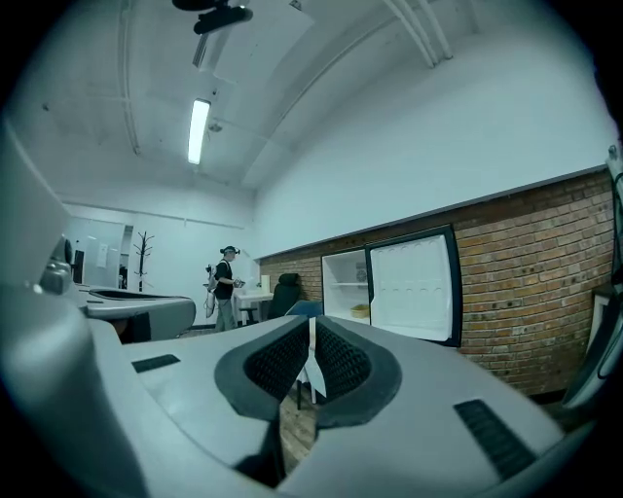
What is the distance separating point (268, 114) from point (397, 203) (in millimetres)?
2077

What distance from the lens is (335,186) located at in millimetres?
1450

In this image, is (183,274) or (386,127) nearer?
(386,127)

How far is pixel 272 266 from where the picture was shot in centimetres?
266.4

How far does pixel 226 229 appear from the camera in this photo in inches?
114.99

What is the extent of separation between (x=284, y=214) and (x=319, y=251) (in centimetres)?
86.1

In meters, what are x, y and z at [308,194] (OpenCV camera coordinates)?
(-0.057, -0.651, 1.785)

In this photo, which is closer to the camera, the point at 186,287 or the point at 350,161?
the point at 350,161

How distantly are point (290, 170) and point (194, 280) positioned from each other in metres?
2.693

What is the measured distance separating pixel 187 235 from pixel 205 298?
1284 millimetres

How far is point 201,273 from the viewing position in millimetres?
2471

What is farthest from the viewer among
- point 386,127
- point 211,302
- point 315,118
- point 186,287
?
point 186,287

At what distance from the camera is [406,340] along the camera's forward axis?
0.062 meters

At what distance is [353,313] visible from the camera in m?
0.913

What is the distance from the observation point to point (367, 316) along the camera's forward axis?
33.91 inches

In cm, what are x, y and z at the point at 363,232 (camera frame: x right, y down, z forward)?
(46.5, -11.9, 130.1)

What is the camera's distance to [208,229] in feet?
8.812

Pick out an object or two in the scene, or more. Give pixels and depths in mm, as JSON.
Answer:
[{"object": "fridge", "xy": [344, 268], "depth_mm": 1193}, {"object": "small yellowish container", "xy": [360, 312], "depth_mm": 878}, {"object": "person", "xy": [225, 287], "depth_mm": 2123}]
